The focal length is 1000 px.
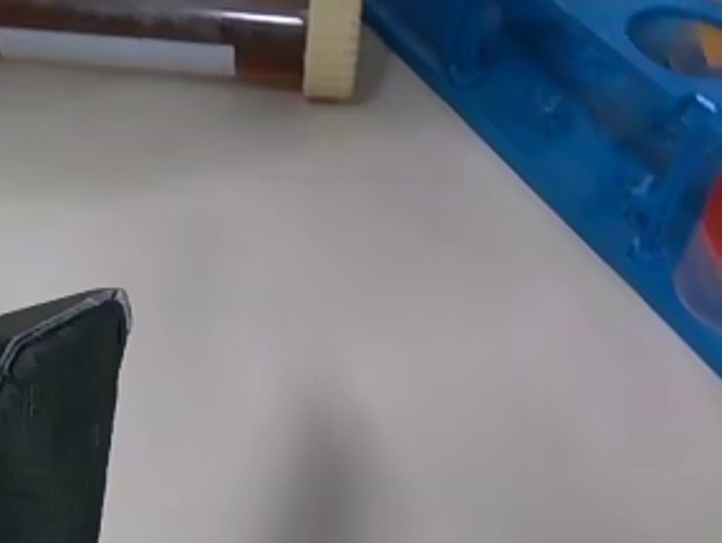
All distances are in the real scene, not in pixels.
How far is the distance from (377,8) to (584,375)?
12.4 cm

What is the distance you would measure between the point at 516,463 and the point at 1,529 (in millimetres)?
118

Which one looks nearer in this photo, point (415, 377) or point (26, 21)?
point (415, 377)

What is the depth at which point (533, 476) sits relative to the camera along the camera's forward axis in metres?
0.172

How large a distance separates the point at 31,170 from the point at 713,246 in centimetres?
14.2

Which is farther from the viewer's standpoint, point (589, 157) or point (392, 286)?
point (589, 157)

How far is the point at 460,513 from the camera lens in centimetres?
16.5

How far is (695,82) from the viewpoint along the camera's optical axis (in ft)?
0.624

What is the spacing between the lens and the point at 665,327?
205 millimetres

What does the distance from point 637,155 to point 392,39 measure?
0.239 ft

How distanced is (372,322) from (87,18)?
3.79 inches

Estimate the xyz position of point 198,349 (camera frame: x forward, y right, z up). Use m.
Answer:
(0.183, -0.030, -0.014)

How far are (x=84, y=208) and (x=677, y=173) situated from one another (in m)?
0.120

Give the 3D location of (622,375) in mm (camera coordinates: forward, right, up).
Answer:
(194, 51, -20)

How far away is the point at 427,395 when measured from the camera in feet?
0.599

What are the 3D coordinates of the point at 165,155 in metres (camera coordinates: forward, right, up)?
(0.224, -0.043, 0.026)

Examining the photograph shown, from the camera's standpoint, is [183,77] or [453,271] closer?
[453,271]

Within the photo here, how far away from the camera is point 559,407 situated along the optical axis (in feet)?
0.607

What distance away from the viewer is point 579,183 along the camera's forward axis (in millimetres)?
230

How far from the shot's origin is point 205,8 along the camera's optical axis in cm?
22.6

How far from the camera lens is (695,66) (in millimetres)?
207
